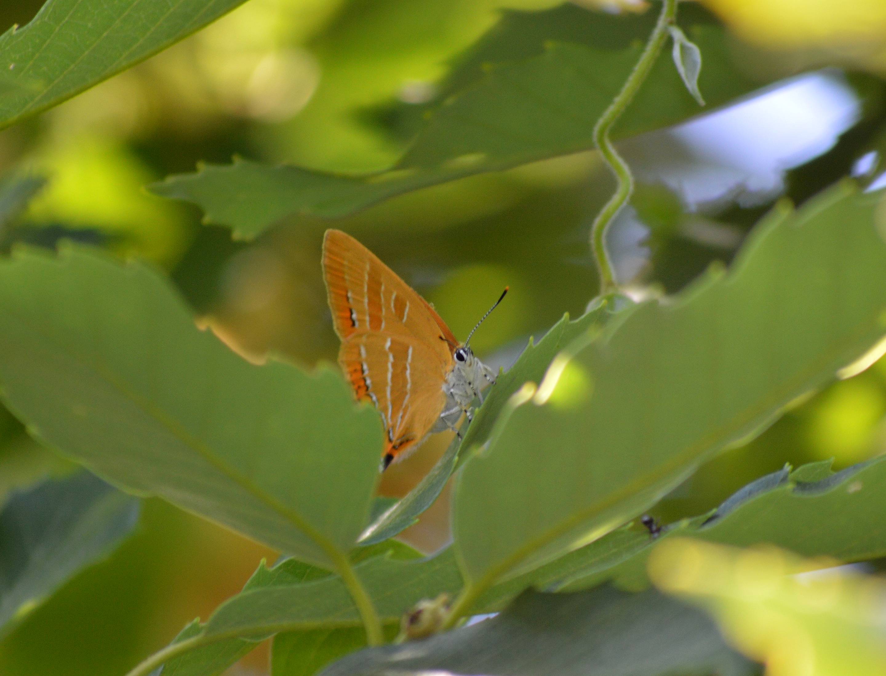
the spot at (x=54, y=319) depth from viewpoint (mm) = 80
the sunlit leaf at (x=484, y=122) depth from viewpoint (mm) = 144
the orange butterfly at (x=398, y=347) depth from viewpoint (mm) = 135
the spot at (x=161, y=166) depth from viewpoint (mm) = 179
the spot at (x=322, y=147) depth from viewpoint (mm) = 173
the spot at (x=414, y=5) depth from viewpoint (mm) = 162
